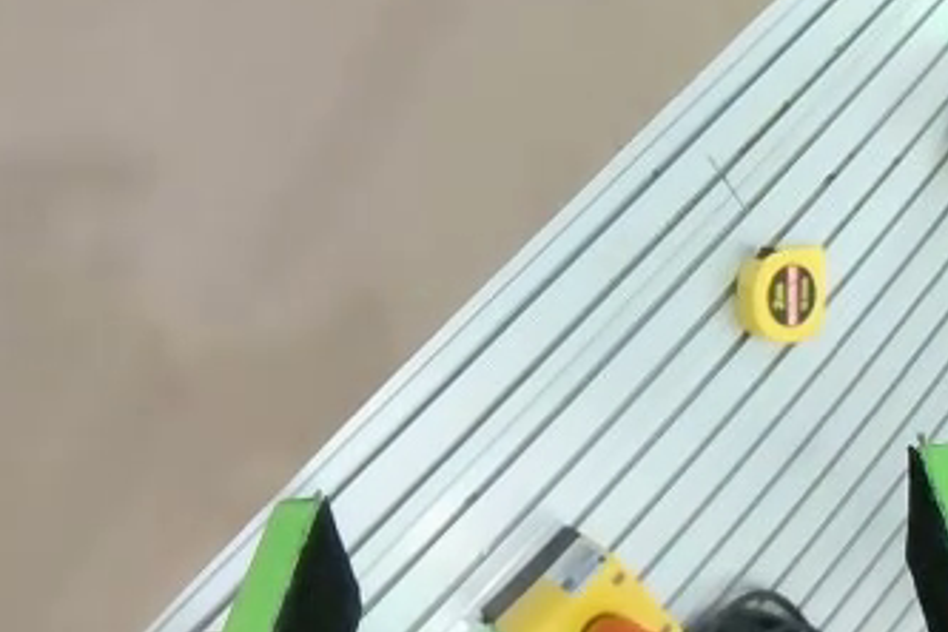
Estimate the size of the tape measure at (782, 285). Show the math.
Real span ≈ 5.9 cm
Edges: (782, 249), (782, 343)
Apparent span = 343 - 249 = 94 px
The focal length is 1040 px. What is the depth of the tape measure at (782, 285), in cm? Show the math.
Depth = focal length · real span / apparent span = 1040 · 5.9 / 94 = 65.3 cm
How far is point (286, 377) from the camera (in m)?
0.37
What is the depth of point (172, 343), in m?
0.35
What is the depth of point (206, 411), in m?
0.36
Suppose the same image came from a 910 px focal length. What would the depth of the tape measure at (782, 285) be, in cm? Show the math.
Depth = focal length · real span / apparent span = 910 · 5.9 / 94 = 57.1 cm
